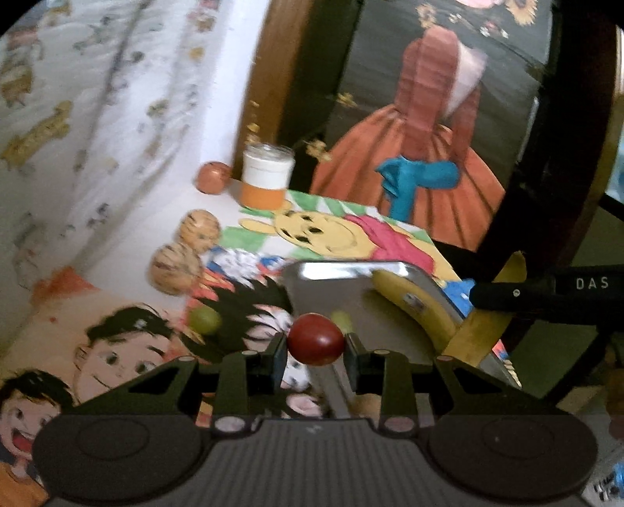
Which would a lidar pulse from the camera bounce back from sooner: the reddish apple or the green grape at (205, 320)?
The green grape
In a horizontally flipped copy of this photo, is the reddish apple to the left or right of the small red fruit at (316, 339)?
Right
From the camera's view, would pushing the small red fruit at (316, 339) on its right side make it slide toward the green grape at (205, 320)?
Yes
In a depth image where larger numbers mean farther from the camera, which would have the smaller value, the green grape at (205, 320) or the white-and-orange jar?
The green grape
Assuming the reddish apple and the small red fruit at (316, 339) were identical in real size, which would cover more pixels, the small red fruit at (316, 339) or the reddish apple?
The small red fruit
